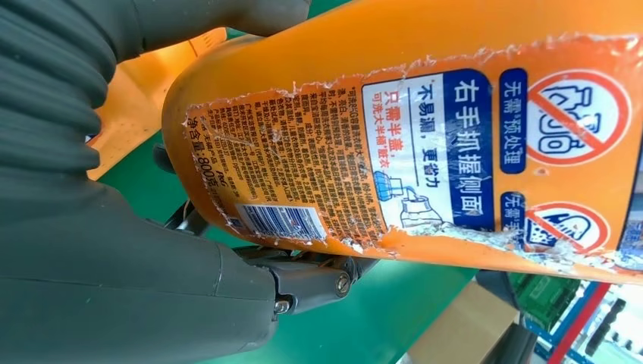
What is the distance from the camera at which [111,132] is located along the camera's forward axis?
164 mm

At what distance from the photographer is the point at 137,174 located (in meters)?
0.230

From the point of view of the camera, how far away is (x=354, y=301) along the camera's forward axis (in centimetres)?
46.7

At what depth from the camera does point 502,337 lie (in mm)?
613

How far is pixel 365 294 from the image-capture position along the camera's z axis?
477 millimetres
